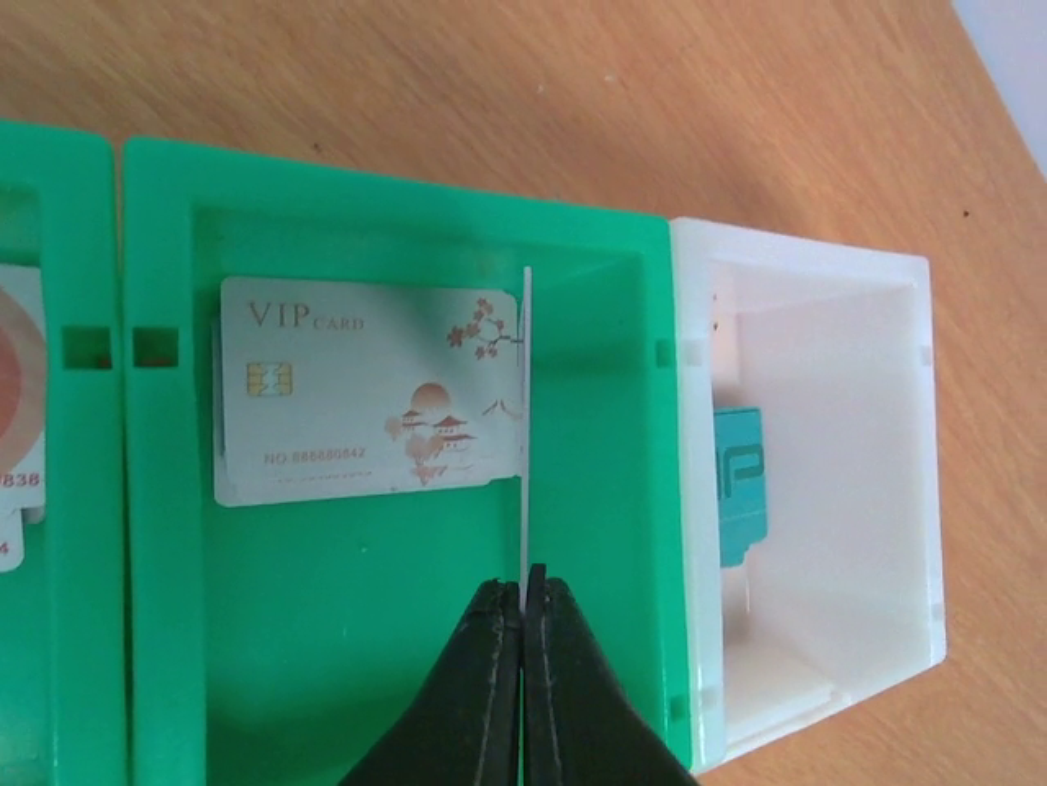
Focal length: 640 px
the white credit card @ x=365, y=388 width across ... 2.4 in.
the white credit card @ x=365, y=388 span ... 3.5 in.
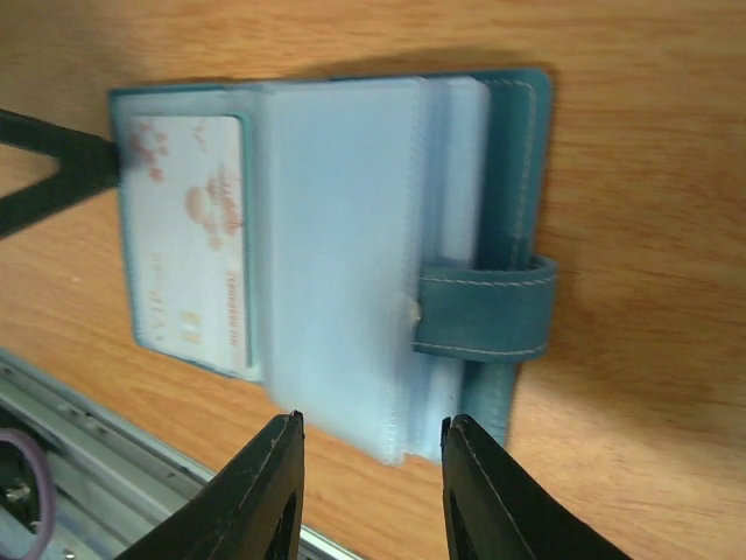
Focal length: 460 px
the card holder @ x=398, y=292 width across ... 3.7 in.
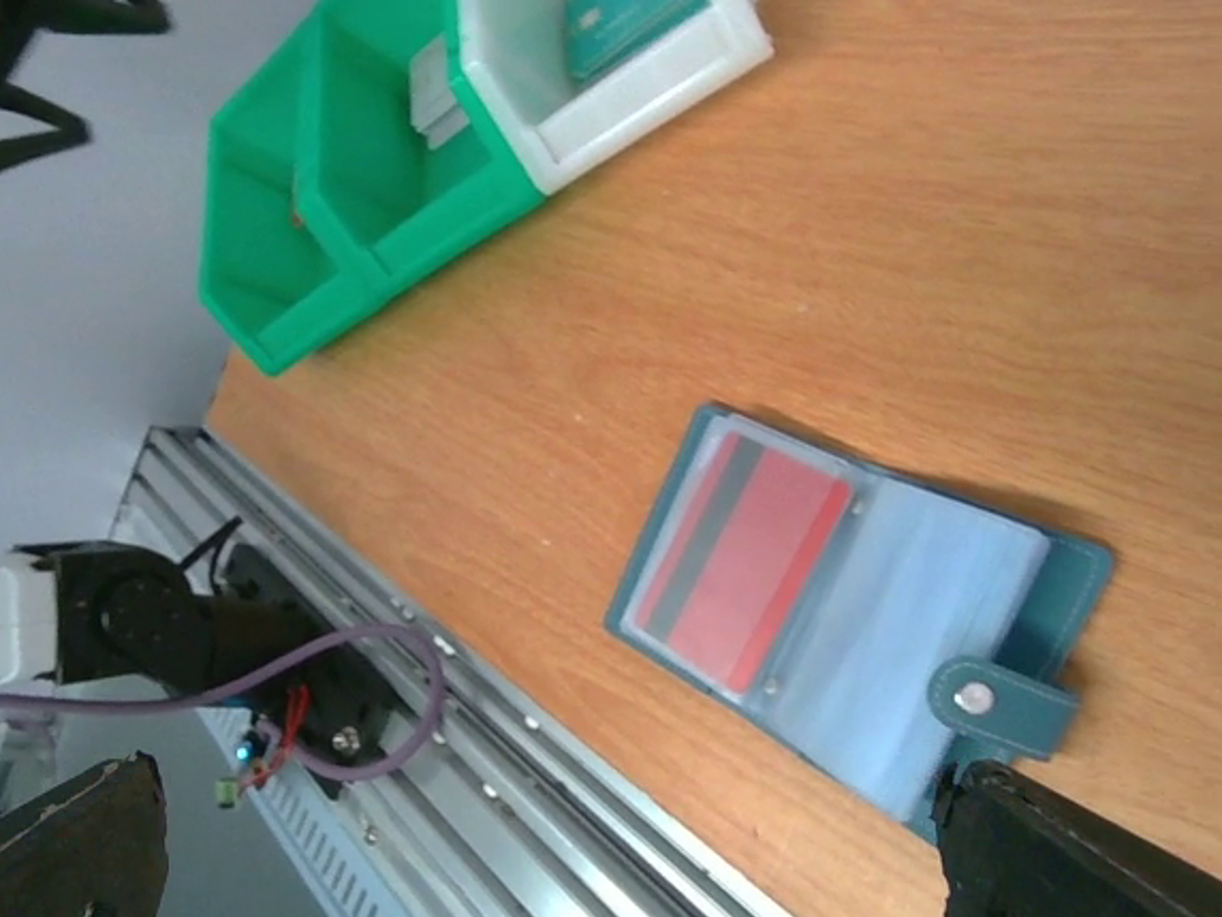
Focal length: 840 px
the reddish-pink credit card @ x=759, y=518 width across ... 2.1 in.
